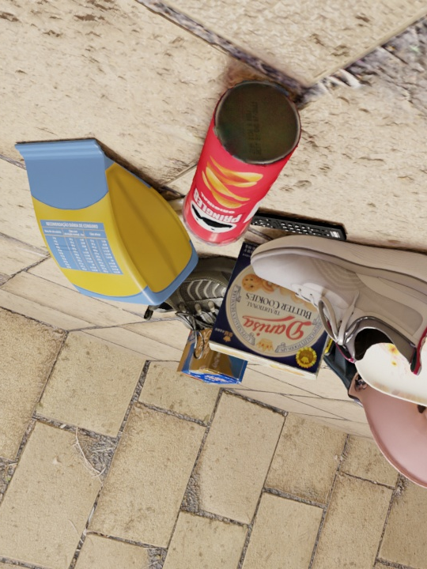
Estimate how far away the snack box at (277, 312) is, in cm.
93.3
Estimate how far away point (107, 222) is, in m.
0.812
